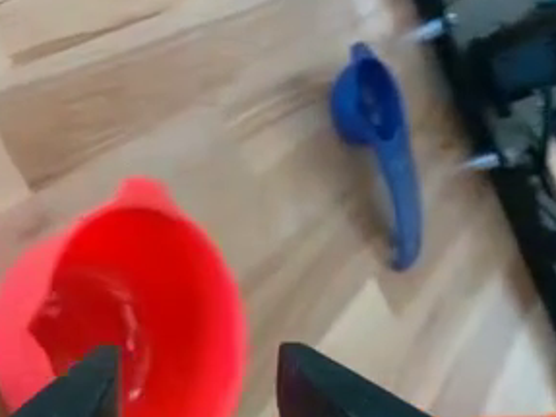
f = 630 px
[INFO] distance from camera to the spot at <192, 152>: 0.29 meters
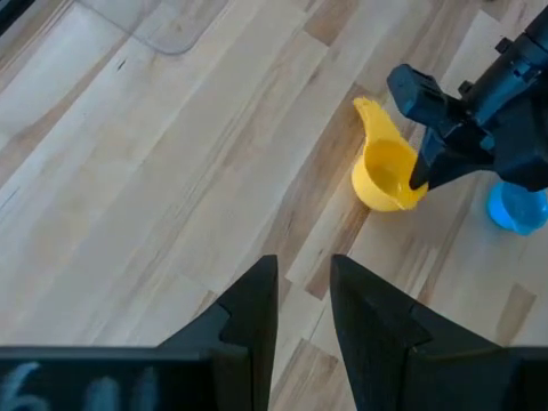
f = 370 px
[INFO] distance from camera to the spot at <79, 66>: 0.37 meters
